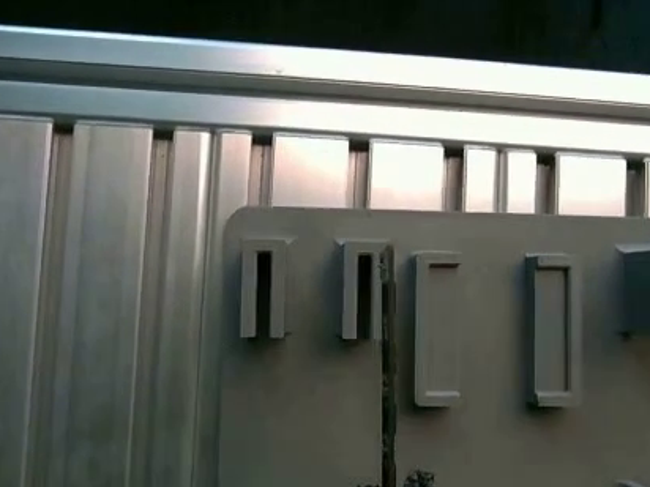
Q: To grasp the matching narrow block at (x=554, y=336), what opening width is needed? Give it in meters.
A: 0.020m, roughly.
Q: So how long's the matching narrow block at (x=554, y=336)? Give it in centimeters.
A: 5.8cm end to end.
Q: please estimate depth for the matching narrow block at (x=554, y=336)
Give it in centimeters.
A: It's roughly 24.1cm from the lens.
